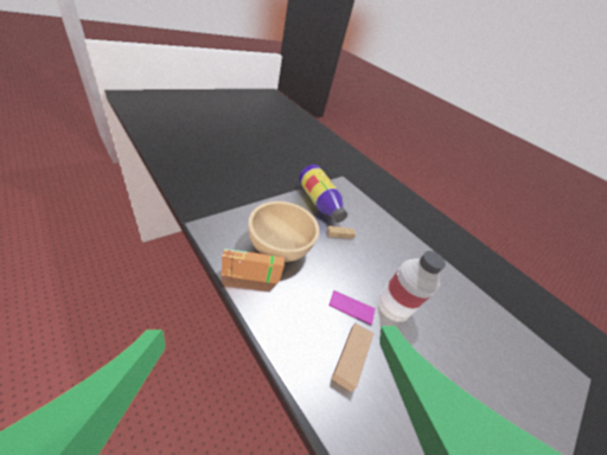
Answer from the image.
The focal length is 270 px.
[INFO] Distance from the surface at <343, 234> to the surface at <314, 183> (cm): 12.3 cm
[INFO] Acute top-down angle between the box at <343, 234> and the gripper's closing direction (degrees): 4 degrees
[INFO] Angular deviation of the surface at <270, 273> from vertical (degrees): 0 degrees
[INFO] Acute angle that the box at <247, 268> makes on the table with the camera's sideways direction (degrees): 1 degree
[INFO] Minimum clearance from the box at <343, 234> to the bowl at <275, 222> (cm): 5.1 cm
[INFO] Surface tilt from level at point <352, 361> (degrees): 0 degrees
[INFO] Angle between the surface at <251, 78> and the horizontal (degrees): 90 degrees
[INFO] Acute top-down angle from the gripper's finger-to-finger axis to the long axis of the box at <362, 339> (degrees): 61 degrees
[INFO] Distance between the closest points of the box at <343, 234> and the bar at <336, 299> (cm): 12.0 cm
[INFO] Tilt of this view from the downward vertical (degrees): 47 degrees
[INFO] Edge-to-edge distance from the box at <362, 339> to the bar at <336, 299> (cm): 1.8 cm
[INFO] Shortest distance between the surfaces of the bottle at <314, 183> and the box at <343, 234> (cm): 1.0 cm
